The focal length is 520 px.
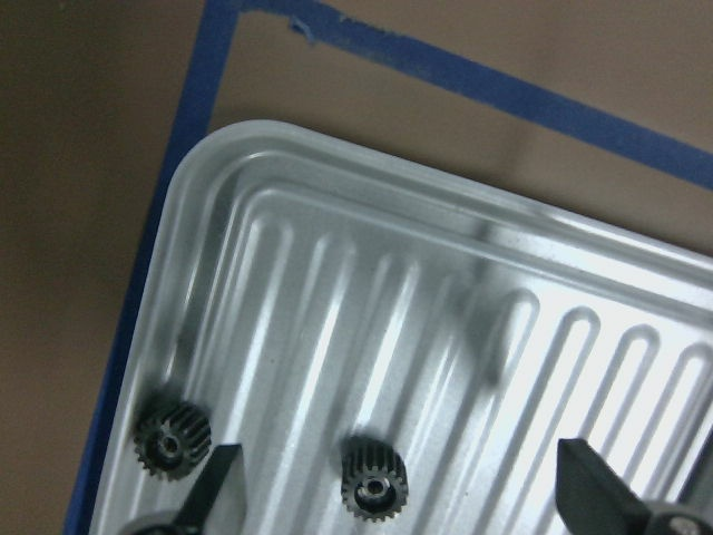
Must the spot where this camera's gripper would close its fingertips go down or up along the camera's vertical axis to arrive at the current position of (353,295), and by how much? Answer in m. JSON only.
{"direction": "up", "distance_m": 0.049}

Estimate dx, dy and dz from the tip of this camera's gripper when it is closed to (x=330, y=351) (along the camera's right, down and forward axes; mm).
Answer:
(-21, -31, 4)

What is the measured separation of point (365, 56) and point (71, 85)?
0.086 meters

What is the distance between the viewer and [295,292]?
16.0 centimetres

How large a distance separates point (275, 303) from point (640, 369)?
0.118m

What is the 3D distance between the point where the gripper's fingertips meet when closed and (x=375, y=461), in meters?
0.008

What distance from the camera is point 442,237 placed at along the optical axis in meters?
0.157

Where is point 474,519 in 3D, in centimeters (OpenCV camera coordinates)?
(3.9, 8.6, 17.7)

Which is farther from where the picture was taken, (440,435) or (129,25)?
(440,435)

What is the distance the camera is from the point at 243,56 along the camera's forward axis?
0.149 metres

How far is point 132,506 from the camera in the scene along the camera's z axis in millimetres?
174

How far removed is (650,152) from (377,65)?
0.085 meters

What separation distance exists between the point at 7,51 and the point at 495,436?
19.0 cm

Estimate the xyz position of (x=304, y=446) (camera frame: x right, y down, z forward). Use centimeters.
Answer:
(-1.8, 5.9, 17.2)

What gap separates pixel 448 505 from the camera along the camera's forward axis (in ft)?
0.578

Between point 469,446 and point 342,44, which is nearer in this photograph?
point 342,44

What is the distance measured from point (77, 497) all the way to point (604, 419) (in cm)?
18.1

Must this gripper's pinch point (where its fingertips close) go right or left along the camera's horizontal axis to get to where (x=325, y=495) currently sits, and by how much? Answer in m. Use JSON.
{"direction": "left", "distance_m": 0.023}

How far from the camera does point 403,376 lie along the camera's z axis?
16.6cm

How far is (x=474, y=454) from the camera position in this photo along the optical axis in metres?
0.172

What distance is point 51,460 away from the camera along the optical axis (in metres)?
0.177

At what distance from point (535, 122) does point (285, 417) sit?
0.394 feet

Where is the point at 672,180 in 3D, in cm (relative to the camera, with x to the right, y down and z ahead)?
(9.4, -2.6, 15.5)

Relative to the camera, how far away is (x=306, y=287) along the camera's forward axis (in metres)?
0.160
